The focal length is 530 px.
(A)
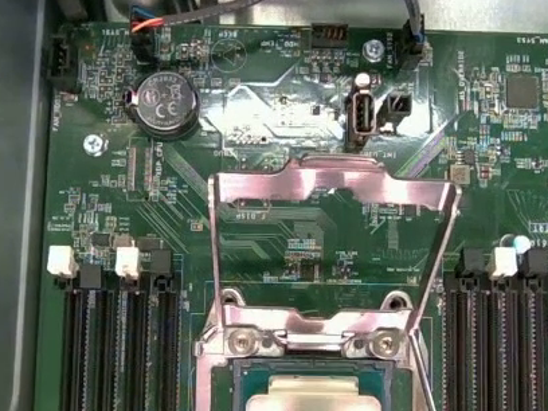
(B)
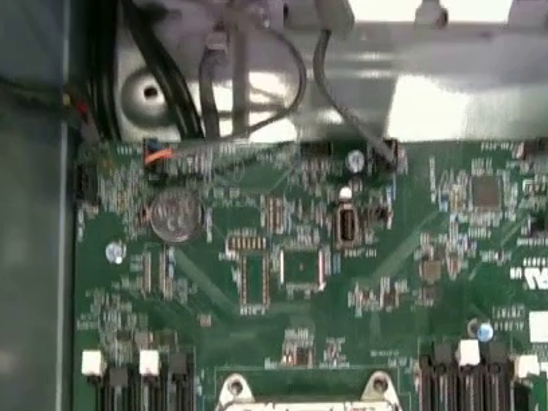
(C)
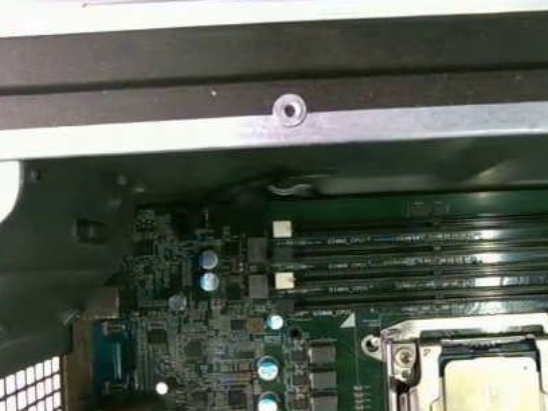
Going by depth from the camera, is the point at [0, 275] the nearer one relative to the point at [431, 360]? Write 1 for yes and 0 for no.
1
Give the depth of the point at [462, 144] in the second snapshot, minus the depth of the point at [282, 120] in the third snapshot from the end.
30 millimeters
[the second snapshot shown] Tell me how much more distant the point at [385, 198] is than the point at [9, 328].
~49 millimeters
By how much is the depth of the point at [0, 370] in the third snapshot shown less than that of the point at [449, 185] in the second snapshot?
64 millimeters
